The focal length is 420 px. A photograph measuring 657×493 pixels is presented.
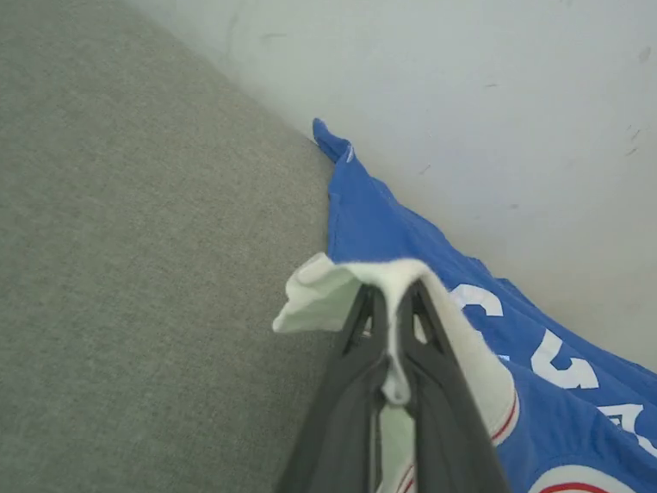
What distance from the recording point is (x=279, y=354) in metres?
0.24

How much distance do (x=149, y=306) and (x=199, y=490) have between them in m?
0.09

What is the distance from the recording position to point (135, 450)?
0.18 metres

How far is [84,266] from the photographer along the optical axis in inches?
8.34

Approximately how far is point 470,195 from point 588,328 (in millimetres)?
362

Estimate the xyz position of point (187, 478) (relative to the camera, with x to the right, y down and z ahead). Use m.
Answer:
(-0.058, 0.097, 0.185)

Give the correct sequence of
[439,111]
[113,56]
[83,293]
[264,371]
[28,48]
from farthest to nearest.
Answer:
[439,111] → [113,56] → [28,48] → [264,371] → [83,293]

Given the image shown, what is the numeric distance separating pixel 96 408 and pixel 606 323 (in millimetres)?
745

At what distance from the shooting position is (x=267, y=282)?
0.27 metres

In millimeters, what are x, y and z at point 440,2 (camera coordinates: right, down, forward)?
(110, -244, 410)

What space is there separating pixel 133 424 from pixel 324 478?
0.15 m

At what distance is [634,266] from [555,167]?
8.98 inches

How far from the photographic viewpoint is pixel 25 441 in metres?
0.17

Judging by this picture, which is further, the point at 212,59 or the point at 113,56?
the point at 212,59

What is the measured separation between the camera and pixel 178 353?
0.21 m

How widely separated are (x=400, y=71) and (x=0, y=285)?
15.96 inches

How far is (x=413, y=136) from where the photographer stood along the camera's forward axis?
0.52m

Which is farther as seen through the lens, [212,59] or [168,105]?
[212,59]

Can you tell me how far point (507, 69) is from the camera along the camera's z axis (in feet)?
1.42

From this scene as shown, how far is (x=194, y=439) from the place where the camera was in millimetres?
194

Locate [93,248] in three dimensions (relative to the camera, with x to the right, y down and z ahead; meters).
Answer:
(-0.108, 0.001, 0.219)

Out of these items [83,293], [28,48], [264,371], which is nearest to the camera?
[83,293]

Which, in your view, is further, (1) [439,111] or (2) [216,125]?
(1) [439,111]
